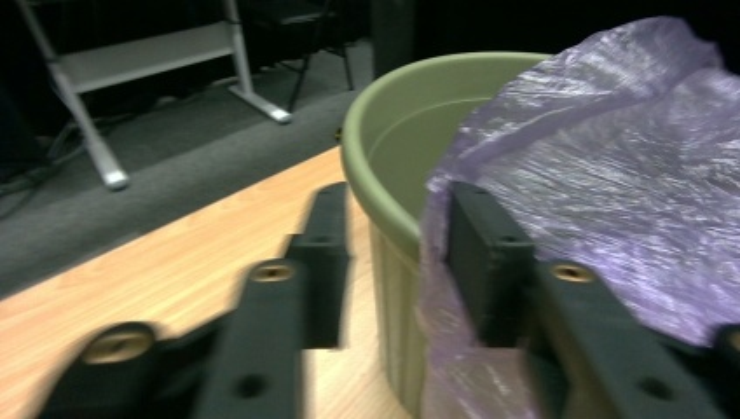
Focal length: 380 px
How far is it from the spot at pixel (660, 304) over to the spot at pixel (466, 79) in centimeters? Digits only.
19.3
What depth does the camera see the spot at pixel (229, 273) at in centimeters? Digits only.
35.8
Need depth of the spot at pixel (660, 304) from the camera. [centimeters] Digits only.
10.7
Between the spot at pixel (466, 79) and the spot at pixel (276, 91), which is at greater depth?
spot at pixel (276, 91)
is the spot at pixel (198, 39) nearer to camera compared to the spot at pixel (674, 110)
no
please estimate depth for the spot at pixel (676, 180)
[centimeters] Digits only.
15.2
